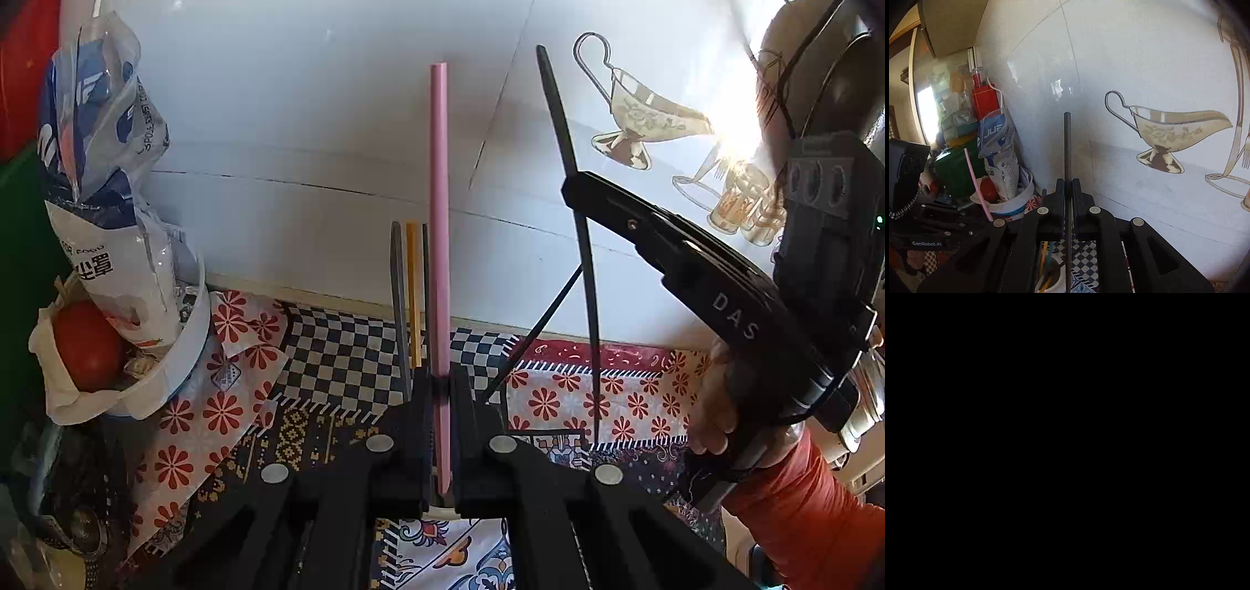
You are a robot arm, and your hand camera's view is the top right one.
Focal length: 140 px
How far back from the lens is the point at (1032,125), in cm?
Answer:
The depth is 30.2 cm.
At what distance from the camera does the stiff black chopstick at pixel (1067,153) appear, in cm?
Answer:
The depth is 12.6 cm.
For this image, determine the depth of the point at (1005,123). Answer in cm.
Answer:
Roughly 33.6 cm.
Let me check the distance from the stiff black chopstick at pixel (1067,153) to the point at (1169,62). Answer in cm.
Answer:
12.3 cm
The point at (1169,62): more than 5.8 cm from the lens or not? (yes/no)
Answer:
yes
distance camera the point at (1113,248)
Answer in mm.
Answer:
Around 48 mm.
